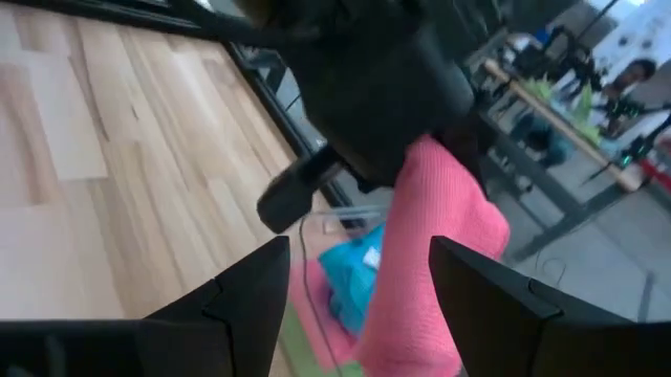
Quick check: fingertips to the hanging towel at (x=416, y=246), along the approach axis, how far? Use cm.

3.4 cm.

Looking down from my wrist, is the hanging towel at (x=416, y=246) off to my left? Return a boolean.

False

